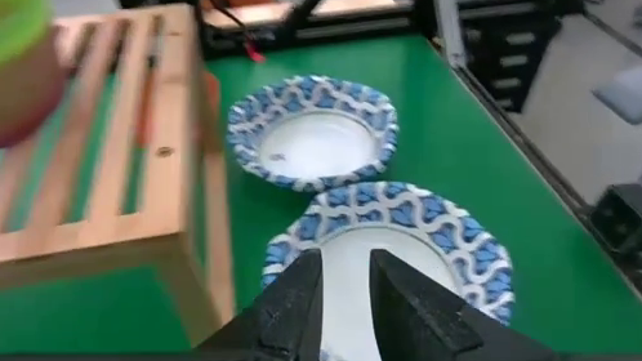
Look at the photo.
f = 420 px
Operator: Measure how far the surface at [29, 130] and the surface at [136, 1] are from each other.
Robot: 817 mm
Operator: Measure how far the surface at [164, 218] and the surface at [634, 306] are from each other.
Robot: 363 mm
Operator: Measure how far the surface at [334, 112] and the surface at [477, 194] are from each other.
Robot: 187 mm
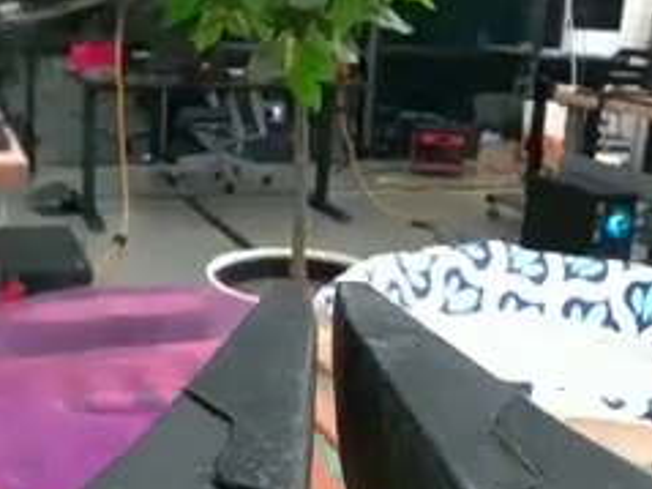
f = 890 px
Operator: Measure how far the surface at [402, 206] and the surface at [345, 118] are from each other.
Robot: 930 mm
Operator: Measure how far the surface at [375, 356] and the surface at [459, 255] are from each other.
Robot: 367 mm
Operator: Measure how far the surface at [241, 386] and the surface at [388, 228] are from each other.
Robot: 5116 mm
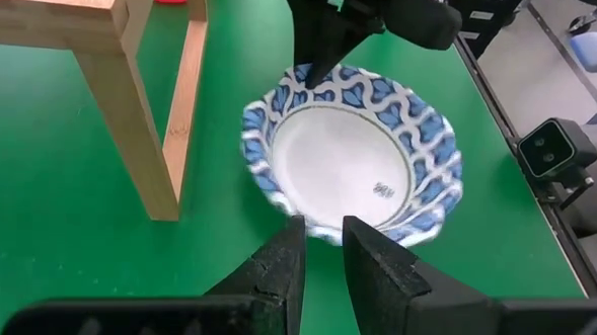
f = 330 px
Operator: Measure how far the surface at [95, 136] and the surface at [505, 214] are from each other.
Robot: 367 mm
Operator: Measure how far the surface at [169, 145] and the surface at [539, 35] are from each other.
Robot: 2744 mm
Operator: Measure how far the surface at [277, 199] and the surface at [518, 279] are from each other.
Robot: 210 mm
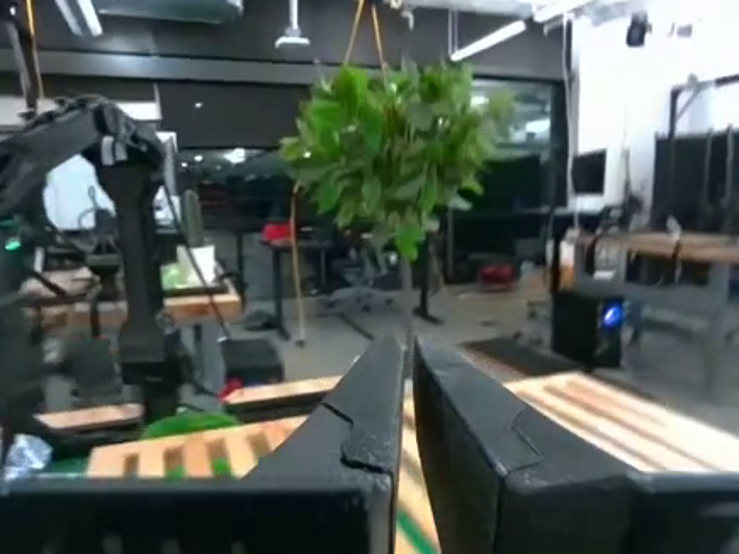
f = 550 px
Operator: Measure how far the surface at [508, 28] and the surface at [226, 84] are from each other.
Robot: 2832 mm
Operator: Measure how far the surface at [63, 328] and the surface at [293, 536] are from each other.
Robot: 1946 mm
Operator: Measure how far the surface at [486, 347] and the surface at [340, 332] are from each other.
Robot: 1311 mm
